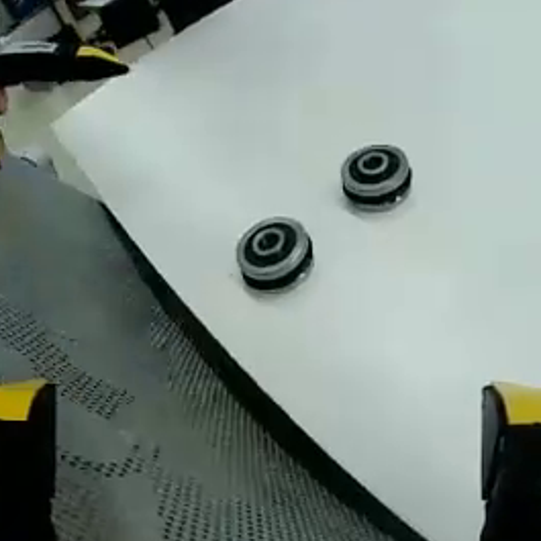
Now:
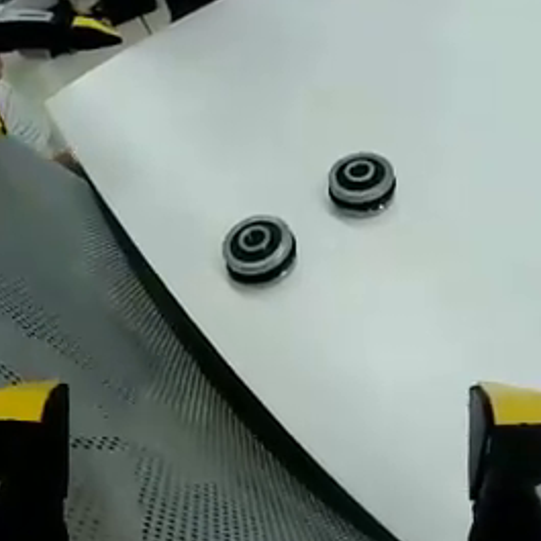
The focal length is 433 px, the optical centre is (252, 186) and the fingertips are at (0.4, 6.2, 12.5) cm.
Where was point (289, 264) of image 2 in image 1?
[306, 266]
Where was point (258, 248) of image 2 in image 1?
[272, 251]
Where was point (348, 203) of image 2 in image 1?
[362, 197]
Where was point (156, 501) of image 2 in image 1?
[176, 519]
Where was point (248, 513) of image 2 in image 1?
[275, 527]
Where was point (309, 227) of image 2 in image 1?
[324, 225]
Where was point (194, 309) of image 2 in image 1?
[211, 320]
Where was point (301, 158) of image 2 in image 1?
[308, 159]
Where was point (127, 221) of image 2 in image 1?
[137, 234]
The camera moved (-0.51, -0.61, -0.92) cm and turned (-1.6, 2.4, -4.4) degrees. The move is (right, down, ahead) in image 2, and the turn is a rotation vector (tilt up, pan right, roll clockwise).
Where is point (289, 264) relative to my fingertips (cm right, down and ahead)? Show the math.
Same point in image 1: (306, 266)
Lens distortion: small
Without the rotation = (306, 266) rotated by (1.6, -2.4, 4.4) degrees = (282, 256)
Parallax in y = 256 − 264 = -8 px, too small to triangulate
Depth by eye ≈ 24.8 cm
Right of the camera = (x − centre x) × depth ÷ focal length = (289 − 252) × 24.8 ÷ 433 = 2.1 cm
Down from the camera = (y − centre y) × depth ÷ focal length = (264 − 186) × 24.8 ÷ 433 = 4.5 cm
Offset = (right, down, depth) − fingertips = (2.1, 4.5, 24.8) − (0.4, 6.2, 12.5) = (1.7, -1.7, 12.3) cm
Would the fingertips close on that exact spot? no
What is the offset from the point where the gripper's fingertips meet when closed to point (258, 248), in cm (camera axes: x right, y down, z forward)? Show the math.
Same point in image 1: (272, 251)
Lens distortion: too large to triangulate
Depth by eye ≈ 24.6 cm
Right of the camera = (x − centre x) × depth ÷ focal length = (258 − 252) × 24.6 ÷ 433 = 0.3 cm
Down from the camera = (y − centre y) × depth ÷ focal length = (248 − 186) × 24.6 ÷ 433 = 3.5 cm
Offset = (right, down, depth) − fingertips = (0.3, 3.5, 24.6) − (0.4, 6.2, 12.5) = (-0.1, -2.7, 12.1) cm
Would the fingertips close on that exact spot? no
